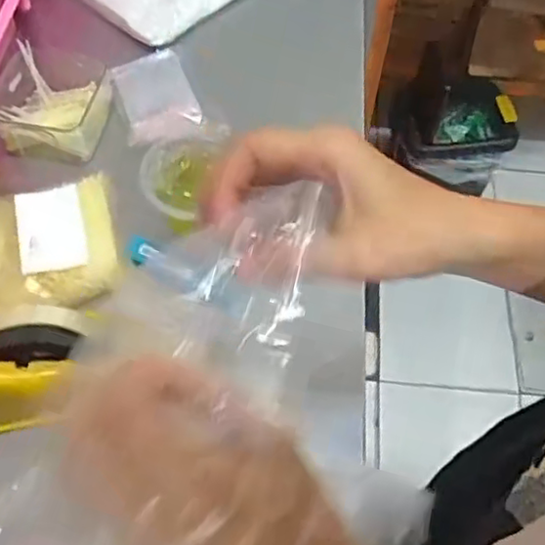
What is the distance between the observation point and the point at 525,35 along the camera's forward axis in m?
1.313

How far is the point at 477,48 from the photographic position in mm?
1322

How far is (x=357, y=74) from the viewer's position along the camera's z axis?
0.920 m

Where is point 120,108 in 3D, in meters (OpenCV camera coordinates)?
(-0.160, -0.173, 0.656)

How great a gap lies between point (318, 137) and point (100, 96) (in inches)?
16.95

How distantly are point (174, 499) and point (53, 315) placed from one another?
0.261 metres

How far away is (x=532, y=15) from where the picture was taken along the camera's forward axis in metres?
1.289

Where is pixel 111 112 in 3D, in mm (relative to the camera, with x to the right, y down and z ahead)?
(-168, -168, 651)

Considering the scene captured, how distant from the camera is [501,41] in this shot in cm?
131.9

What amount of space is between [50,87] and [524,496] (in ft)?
1.923

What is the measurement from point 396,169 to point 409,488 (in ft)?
0.444

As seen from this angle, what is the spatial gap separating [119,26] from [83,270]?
1.113 feet

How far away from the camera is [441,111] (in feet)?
4.849

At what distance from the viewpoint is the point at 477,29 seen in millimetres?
1291

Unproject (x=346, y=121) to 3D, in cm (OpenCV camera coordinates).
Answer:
(11.2, -23.3, 96.0)

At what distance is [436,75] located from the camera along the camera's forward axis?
140.0cm

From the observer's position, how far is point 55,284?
0.540 meters

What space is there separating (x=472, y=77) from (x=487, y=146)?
17.1 centimetres
